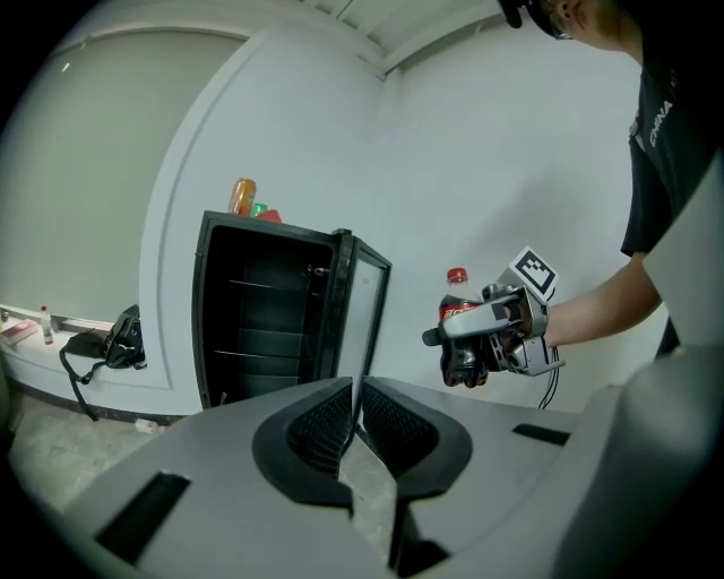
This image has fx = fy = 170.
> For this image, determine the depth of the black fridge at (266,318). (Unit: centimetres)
approximately 68.9 cm
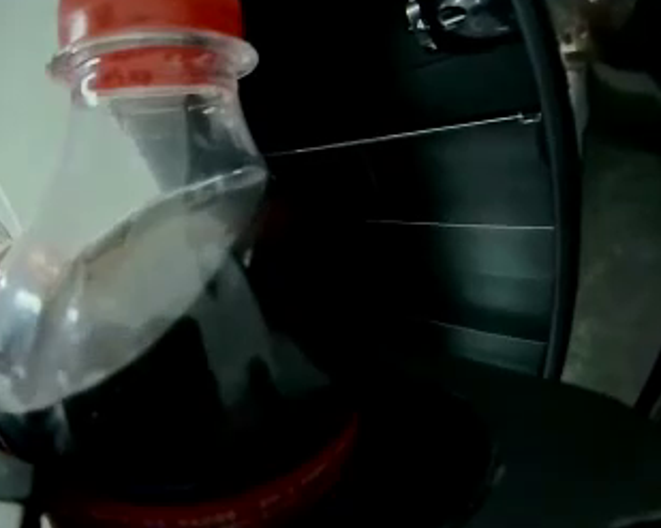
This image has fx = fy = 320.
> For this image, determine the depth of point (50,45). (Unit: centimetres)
approximately 78.8 cm
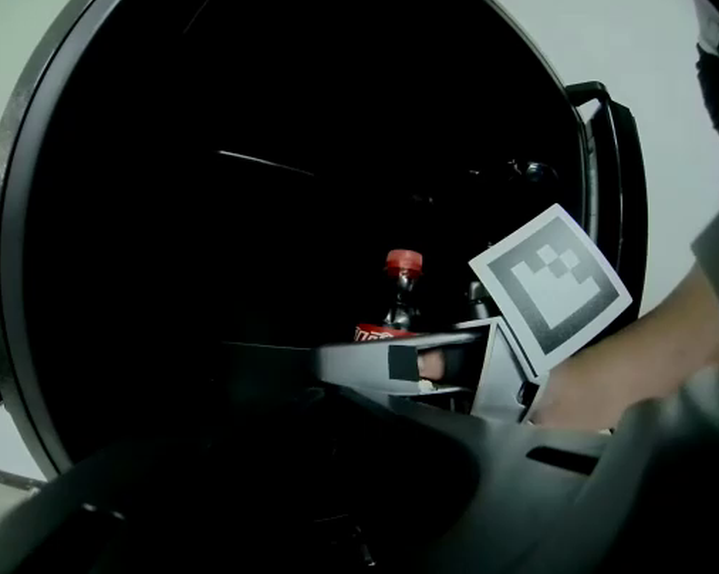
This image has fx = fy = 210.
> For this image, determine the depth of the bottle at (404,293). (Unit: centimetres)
approximately 16.7 cm
